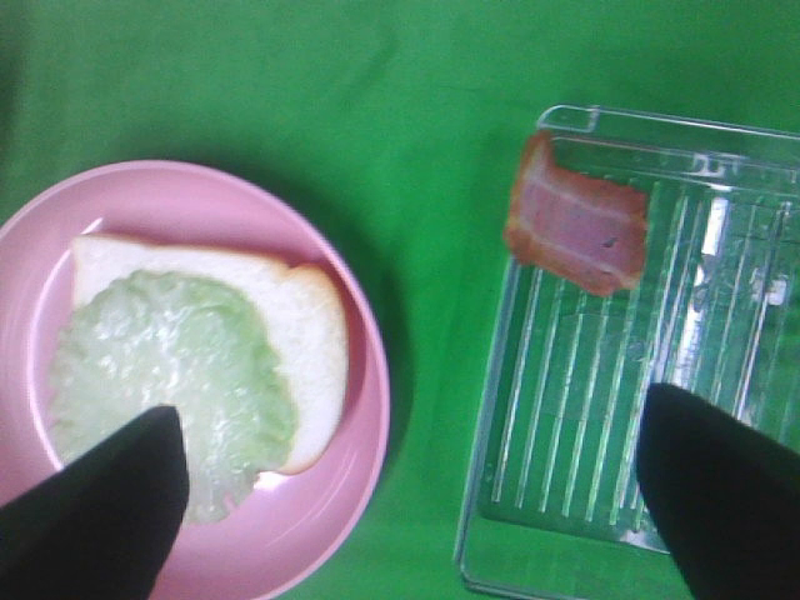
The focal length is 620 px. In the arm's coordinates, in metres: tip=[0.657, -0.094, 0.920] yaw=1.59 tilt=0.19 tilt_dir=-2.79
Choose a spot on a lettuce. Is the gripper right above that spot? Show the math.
Lettuce: at (169, 376)
Spot straight below the gripper: (414, 273)
Offset right in the image ≈ -0.110 m
Offset up in the image ≈ -0.045 m
Image right, in the arm's axes = (cos(yaw), sin(yaw)) = (cos(1.59), sin(1.59)) = (-0.019, 1.000)
Image up, in the arm's axes = (-sin(yaw), cos(yaw)) = (-1.000, -0.019)
Move = offset right * image right + offset up * image up = -0.110 * (-0.019, 1.000) + (-0.045) * (-1.000, -0.019) = (0.047, -0.109) m
Target = tip + move = (0.657, -0.094) + (0.047, -0.109) = (0.704, -0.203) m
Length of the move = sqrt(0.047^2 + (-0.109)^2) = 0.119 m
Lined up (within 0.02 m)? 0.119 >= 0.02, so no
